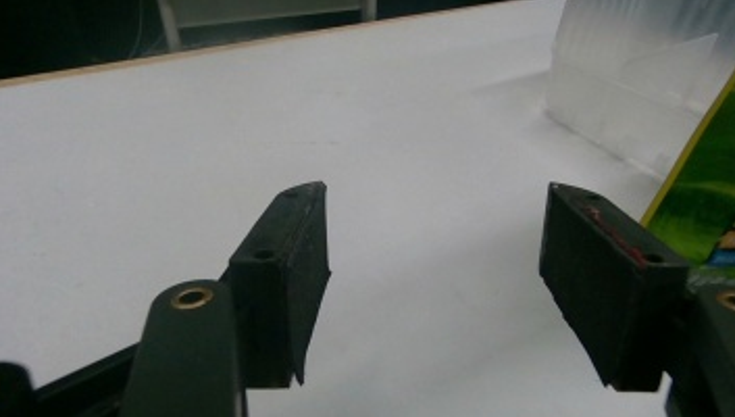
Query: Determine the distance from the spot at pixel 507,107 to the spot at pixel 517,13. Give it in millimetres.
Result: Around 247 mm, point to point.
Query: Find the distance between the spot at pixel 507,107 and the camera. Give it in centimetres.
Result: 36.0 cm.
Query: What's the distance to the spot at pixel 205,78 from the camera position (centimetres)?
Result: The camera is 38.3 cm from the spot at pixel 205,78.
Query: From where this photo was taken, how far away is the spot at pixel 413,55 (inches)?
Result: 16.9 in.
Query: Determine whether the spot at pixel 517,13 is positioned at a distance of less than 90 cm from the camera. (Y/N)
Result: Y.
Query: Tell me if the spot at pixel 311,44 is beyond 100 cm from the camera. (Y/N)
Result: N.
